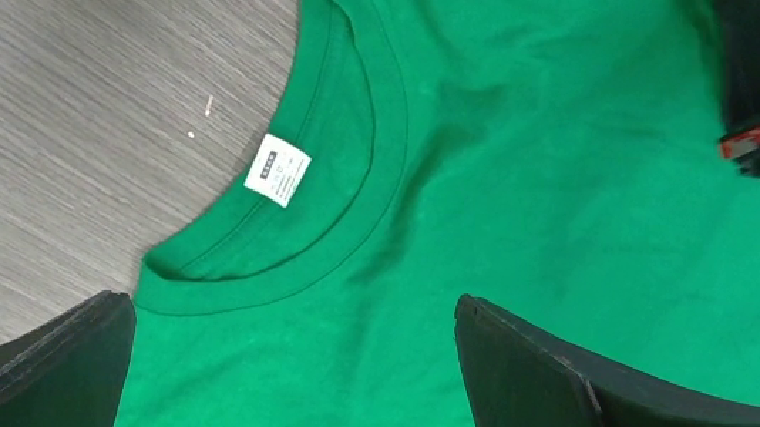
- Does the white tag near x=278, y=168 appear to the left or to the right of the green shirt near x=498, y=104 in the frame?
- Left.
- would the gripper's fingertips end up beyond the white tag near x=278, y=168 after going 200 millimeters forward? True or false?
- True.
